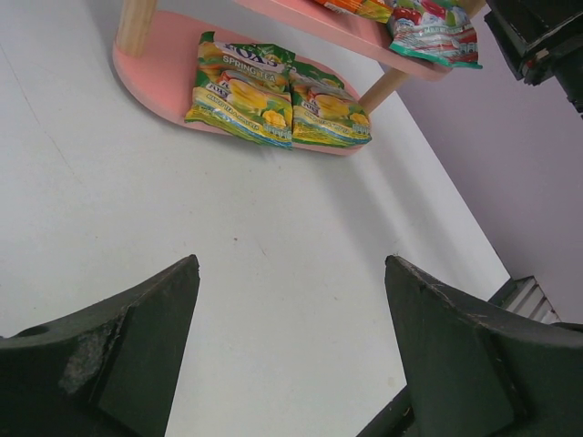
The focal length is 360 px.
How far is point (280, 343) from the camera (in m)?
0.37
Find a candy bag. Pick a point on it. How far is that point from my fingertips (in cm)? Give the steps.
Where the fingertips would meet: at (290, 263), depth ≈ 14.9 cm
Candy bag: at (241, 97), depth ≈ 41.9 cm
Ahead = object depth - fingertip depth = 41.9 - 14.9 = 27.0 cm
Right of the fingertips ≈ -6.0 cm
Down from the fingertips ≈ -16.3 cm
Straight-line distance = √(ahead² + right² + down²) = √(27.0² + (-6.0)² + (-16.3)²) = 32.1 cm
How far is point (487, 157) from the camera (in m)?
0.73
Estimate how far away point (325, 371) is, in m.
0.39
